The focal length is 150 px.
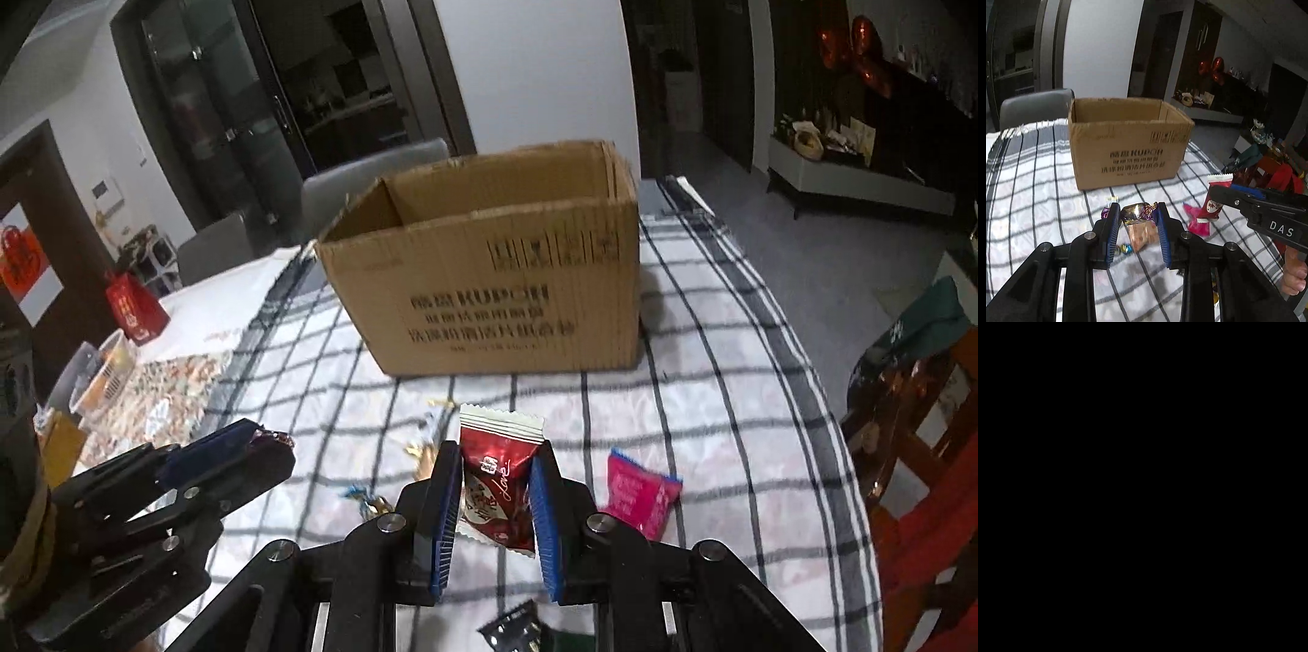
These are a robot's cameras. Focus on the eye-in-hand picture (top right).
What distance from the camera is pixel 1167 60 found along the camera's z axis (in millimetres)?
2369

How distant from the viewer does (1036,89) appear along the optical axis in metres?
1.092

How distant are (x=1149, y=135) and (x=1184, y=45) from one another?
2.510 metres

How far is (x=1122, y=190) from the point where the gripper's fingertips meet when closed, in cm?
20.1

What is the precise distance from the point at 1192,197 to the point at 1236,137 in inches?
120.13

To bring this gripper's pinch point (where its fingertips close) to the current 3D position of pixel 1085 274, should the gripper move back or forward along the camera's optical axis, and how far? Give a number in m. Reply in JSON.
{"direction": "back", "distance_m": 0.081}

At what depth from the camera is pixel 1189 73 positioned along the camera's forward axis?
2203 millimetres

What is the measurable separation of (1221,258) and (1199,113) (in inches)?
102.99

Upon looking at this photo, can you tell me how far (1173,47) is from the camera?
213.4cm

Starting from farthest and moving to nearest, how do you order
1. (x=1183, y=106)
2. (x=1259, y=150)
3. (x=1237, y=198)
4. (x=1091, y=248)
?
(x=1183, y=106) > (x=1259, y=150) > (x=1237, y=198) > (x=1091, y=248)

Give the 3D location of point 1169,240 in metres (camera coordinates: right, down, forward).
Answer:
(0.013, 0.044, 0.075)

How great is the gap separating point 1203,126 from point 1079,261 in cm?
292.7

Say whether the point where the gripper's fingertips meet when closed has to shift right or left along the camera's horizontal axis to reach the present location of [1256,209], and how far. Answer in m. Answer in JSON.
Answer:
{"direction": "right", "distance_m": 0.090}

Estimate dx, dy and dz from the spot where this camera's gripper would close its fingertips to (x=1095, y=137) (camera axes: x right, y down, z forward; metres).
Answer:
(-0.072, -0.079, 0.098)

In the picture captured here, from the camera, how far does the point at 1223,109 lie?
2.715 m

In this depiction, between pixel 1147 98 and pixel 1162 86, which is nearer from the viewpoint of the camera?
pixel 1162 86

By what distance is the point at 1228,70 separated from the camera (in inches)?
93.06

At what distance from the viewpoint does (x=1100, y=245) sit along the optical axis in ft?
0.227

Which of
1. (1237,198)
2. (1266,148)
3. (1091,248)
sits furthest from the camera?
(1266,148)

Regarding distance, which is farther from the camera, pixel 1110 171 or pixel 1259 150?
pixel 1259 150

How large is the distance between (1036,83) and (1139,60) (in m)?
2.649

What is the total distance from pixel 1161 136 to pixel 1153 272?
237mm

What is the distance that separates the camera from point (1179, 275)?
0.200 m

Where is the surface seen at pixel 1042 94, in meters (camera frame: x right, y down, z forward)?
(-0.437, -0.294, 0.494)

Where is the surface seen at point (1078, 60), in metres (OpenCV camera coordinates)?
(-0.538, -0.827, 0.940)

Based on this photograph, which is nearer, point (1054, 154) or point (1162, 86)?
point (1054, 154)

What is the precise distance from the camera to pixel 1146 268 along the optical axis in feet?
0.671
